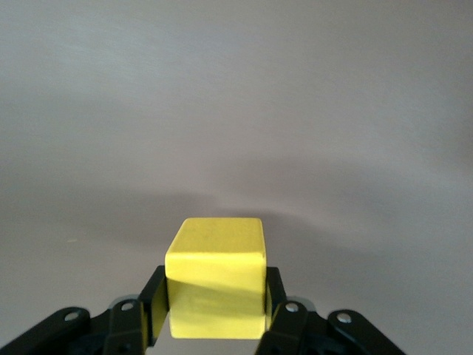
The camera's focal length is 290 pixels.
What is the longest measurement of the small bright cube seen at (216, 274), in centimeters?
Somewhere around 6.9 cm.
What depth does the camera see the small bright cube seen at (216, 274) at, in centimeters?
I'd say 13.8 cm.
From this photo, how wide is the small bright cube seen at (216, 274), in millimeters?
About 48 mm.
